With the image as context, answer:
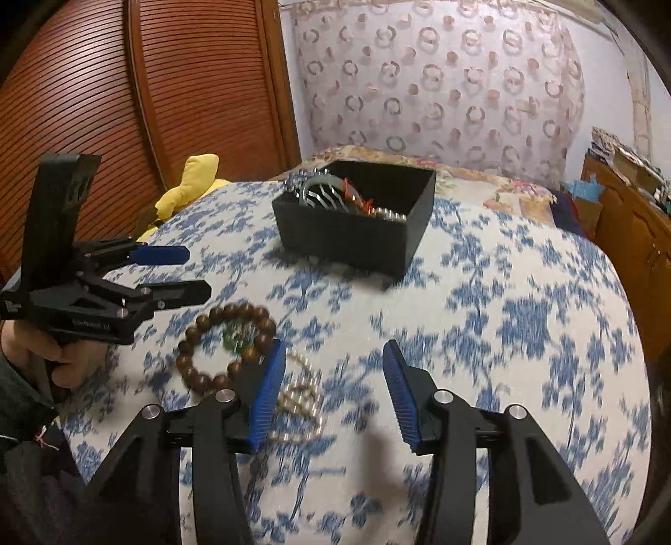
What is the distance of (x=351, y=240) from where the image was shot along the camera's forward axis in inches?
8.28

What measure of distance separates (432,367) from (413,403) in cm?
8.9

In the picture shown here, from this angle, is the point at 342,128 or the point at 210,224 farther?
the point at 342,128

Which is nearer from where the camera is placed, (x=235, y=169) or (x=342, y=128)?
(x=235, y=169)

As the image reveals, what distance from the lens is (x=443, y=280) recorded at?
0.206 meters

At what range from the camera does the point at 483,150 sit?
1.535 m

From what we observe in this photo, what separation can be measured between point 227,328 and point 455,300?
0.598 feet

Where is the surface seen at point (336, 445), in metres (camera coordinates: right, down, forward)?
(0.001, 0.090, 0.123)

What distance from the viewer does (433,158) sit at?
177.9cm

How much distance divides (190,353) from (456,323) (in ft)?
0.664

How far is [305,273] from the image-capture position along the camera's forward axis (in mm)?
233

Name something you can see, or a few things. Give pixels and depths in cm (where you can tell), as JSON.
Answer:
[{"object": "wooden louvred door", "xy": [126, 105]}, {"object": "black open box", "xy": [357, 235], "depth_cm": 20.3}, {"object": "yellow plush toy", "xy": [189, 185], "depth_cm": 58.8}, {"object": "brown wooden bead bracelet", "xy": [201, 344]}, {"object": "pale pearl bracelet", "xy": [300, 400]}]

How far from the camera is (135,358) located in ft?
0.579

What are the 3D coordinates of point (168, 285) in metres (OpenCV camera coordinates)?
(-0.106, 0.002, 0.141)

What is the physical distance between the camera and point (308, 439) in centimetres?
12.7

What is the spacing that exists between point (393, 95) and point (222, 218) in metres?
1.910

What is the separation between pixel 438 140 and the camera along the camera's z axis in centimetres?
166.2

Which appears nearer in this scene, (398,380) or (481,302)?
(398,380)
